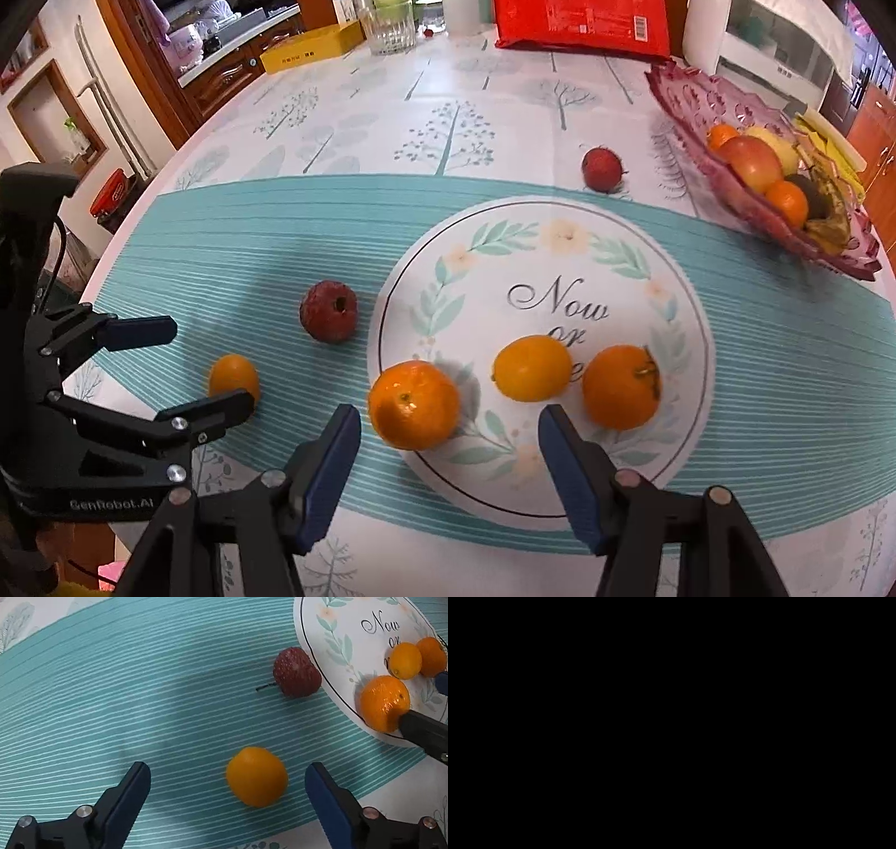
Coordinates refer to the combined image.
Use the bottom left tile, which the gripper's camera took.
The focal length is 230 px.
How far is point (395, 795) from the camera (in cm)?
13.3
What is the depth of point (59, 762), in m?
0.142
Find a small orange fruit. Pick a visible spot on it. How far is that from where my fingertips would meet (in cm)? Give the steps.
Where the fingertips would meet: at (224, 764), depth ≈ 13.1 cm
Small orange fruit: at (257, 776), depth ≈ 11.4 cm
Forward = object depth − fingertip depth = 11.4 − 13.1 = -1.7 cm
Right of the fingertips ≈ 1.7 cm
Down from the fingertips ≈ 0.3 cm
Total distance = √(forward² + right² + down²) = √((-1.7)² + 1.7² + 0.3²) = 2.4 cm
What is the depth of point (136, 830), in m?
0.129
